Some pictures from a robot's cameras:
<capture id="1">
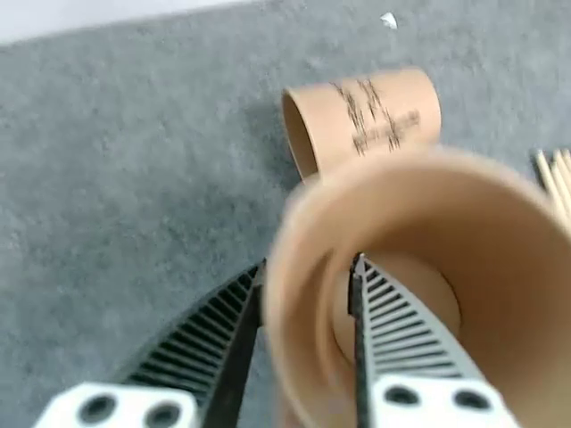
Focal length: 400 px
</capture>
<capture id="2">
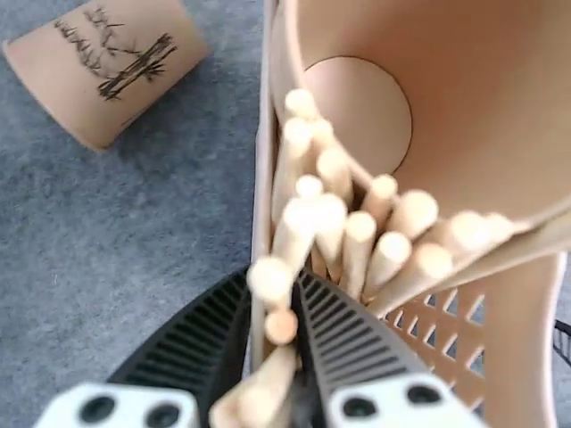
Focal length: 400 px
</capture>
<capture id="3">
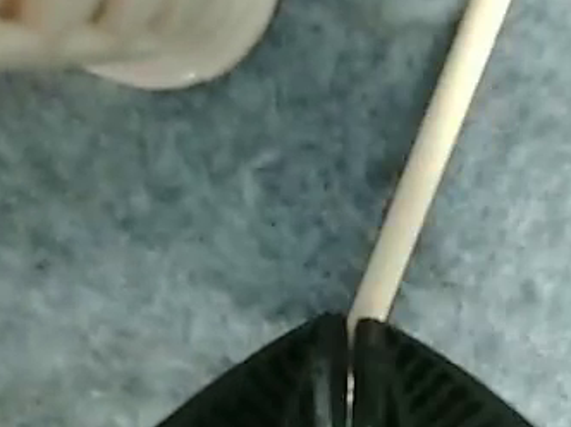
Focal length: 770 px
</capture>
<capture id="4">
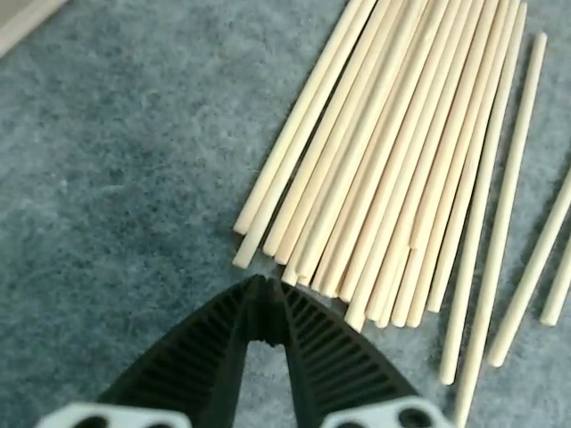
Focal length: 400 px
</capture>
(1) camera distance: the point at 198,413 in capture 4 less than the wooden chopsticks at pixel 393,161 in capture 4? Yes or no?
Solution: Yes.
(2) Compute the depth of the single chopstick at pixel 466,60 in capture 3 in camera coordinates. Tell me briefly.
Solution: Roughly 5 in from the viewpoint.
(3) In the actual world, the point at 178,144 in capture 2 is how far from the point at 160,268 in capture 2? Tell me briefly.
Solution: Approximately 3 in.
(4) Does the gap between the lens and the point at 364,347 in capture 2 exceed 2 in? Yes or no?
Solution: Yes.
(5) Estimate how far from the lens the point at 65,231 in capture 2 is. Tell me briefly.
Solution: 11 in or so.
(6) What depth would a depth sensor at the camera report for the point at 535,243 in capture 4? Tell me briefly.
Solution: About 8 in from the camera.
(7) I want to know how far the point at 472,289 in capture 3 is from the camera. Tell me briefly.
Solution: Approximately 5 in.
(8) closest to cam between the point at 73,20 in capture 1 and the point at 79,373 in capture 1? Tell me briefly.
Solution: That's the point at 79,373 in capture 1.
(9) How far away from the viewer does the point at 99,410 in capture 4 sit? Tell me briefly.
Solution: It's roughly 3 in from the lens.
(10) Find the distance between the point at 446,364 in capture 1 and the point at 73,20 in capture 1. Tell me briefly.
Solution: 17 in or so.
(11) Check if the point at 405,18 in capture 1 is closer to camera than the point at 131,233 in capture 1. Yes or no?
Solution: No.
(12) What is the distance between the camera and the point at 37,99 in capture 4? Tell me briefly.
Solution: It's about 7 in away.
